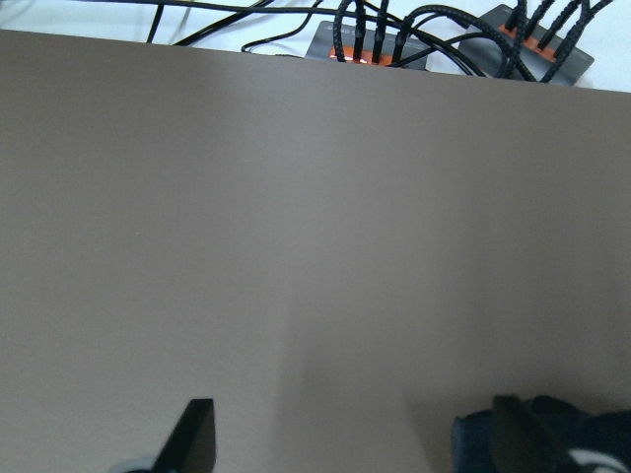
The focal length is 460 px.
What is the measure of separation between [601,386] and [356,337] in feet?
0.41

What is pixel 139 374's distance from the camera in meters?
0.23

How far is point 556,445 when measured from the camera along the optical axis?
0.339 ft

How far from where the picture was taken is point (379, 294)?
0.813ft

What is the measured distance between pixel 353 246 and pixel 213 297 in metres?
0.08

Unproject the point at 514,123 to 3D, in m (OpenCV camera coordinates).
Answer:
(0.126, -0.074, 0.292)

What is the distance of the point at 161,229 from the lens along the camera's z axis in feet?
0.86

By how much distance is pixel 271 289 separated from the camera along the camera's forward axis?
24.8 centimetres

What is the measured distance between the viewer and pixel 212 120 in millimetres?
290

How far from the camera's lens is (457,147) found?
11.24 inches

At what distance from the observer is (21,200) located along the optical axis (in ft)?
0.88

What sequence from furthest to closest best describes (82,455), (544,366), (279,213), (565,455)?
(279,213) → (544,366) → (82,455) → (565,455)

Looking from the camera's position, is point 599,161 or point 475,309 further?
point 599,161

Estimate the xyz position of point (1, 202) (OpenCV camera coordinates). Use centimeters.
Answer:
(-18.4, -2.1, 26.7)

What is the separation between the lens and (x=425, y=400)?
223mm

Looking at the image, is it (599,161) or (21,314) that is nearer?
(21,314)

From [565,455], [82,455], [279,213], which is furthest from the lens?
[279,213]

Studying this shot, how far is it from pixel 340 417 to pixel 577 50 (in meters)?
0.35

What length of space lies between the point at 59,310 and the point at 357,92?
21.8 cm

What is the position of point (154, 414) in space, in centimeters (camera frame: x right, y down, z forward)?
(-7.7, 8.4, 21.9)

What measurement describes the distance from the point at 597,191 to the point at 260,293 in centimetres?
20.9

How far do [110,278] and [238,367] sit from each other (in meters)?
0.09

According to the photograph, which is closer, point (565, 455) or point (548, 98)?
point (565, 455)
